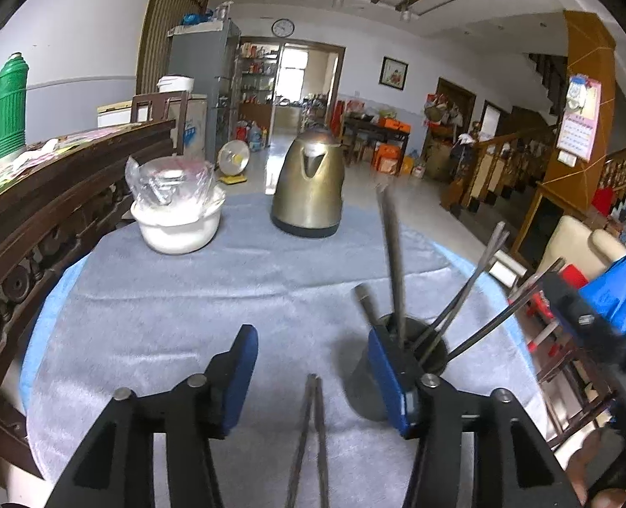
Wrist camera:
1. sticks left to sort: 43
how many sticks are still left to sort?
43 sticks
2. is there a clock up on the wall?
yes, above the doorway
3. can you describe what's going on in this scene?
two black grippers are reaching over a cloth-covered table in a home. on the table there's a kettle, a bowl with some clear plastic in it, and a dark cup holding several sticks. behind it there's a doorway to another room and a staircase on the right.
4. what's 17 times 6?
it's 102
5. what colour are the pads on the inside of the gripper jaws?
the pads are blue.
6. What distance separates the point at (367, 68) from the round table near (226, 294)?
It's about 4.728 m.
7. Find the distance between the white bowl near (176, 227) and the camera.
Close to 0.379 m.
